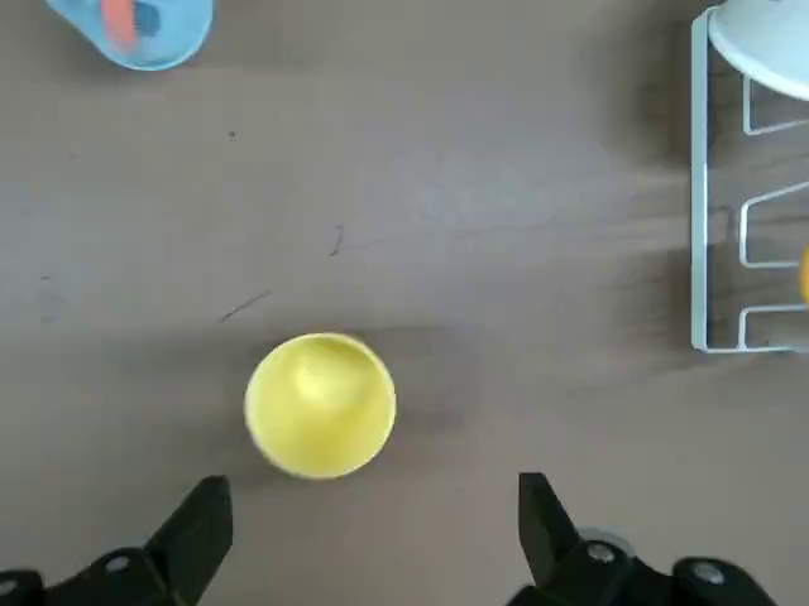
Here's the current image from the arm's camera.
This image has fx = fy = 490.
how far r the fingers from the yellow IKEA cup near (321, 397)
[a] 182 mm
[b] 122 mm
a
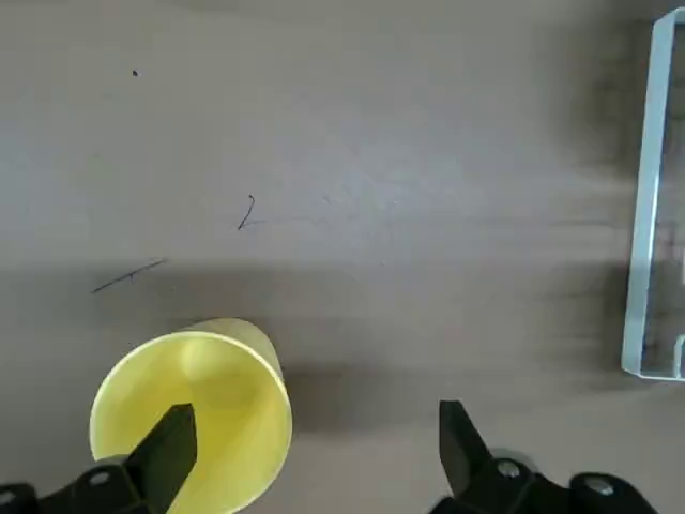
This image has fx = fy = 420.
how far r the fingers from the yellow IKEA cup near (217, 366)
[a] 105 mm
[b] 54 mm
a
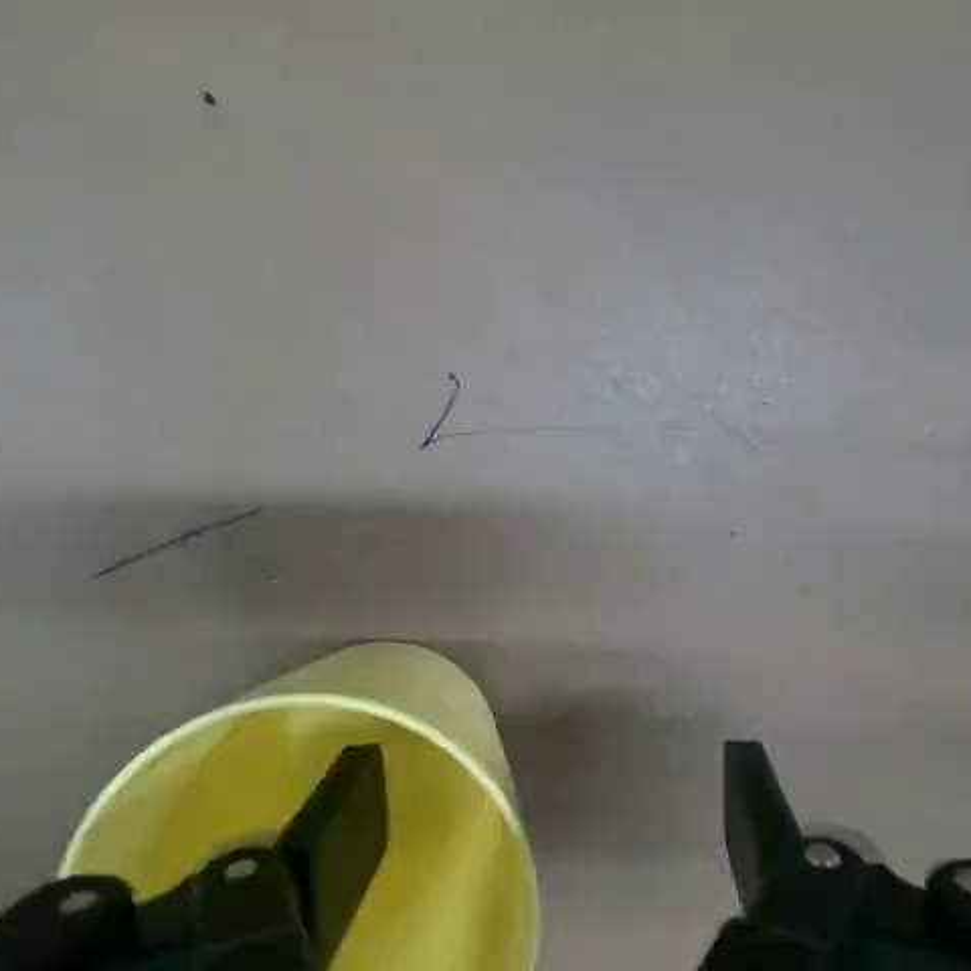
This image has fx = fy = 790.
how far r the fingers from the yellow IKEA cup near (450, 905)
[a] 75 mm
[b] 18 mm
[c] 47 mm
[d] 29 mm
c
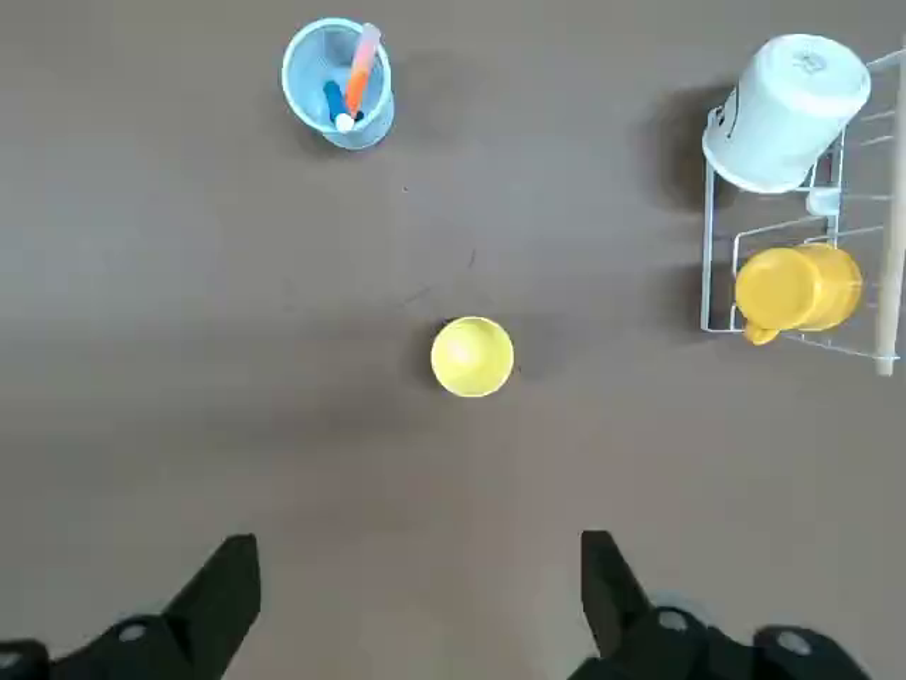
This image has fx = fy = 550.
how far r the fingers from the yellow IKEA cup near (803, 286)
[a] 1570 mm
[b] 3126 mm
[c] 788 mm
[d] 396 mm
d
